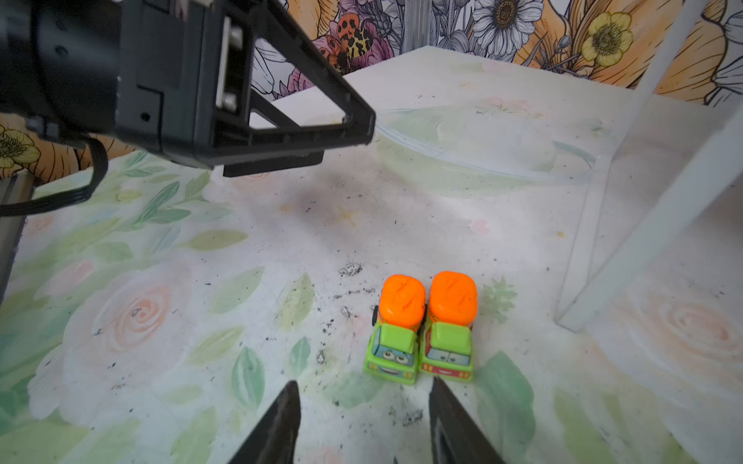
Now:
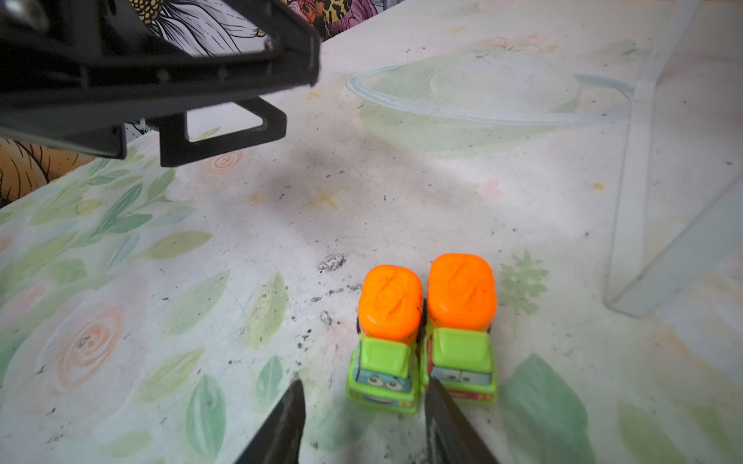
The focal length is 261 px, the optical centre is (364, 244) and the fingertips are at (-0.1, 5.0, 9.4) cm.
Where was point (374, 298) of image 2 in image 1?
[392, 296]
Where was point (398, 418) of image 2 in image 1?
[400, 388]
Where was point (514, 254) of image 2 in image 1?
[493, 278]
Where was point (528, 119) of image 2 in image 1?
[513, 172]
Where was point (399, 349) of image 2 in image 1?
[408, 334]
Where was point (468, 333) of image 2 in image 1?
[457, 327]
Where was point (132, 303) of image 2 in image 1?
[178, 285]
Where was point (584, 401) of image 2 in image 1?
[532, 385]
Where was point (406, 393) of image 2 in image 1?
[409, 366]
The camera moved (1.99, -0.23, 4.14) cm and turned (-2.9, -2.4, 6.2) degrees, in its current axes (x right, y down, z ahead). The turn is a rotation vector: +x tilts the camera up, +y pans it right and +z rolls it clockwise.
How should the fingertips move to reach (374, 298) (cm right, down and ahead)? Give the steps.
In image 1: (392, 296)
Lens distortion: small
With the camera's turn undone = (392, 296) rotated by (2.9, 2.4, -6.2) degrees = (408, 279)
Shift in x = 408 - 374 = 34 px
Pixels from centre = 408 - 364 = 44 px
Depth = (focal length * move right - pixels from centre * move ahead) / shift = (261 * 1.99 - 44 * 4.14) / 34 = (519.39 - 182.16) / 34 = 337.23 / 34 = 9.9 cm
Right of the camera ≈ 0.4 cm
Down from the camera ≈ 1.9 cm
Offset = (right, down, depth) - fingertips = (0.4, 1.9, 9.9) - (-0.1, 5.0, 9.4) = (0.5, -3.1, 0.5) cm
Is that point where the fingertips would close? no
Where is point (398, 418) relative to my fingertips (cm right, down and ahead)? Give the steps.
In image 1: (400, 388)
Lens distortion: small
With the camera's turn undone = (400, 388) rotated by (2.9, 2.4, -6.2) degrees = (425, 367)
Shift in y = 367 - 418 = -51 px
Pixels from centre = 367 - 244 = 123 px
Depth = (focal length * move down - pixels from centre * move ahead) / shift = (261 * (-0.23) - 123 * 4.14) / (-51) = (-60.03 - 509.22) / (-51) = -569.25 / (-51) = 11.2 cm
Right of the camera ≈ 1.4 cm
Down from the camera ≈ 7.0 cm
Offset = (right, down, depth) - fingertips = (1.4, 7.0, 11.2) - (-0.1, 5.0, 9.4) = (1.5, 2.0, 1.8) cm
Is that point where the fingertips would close? no
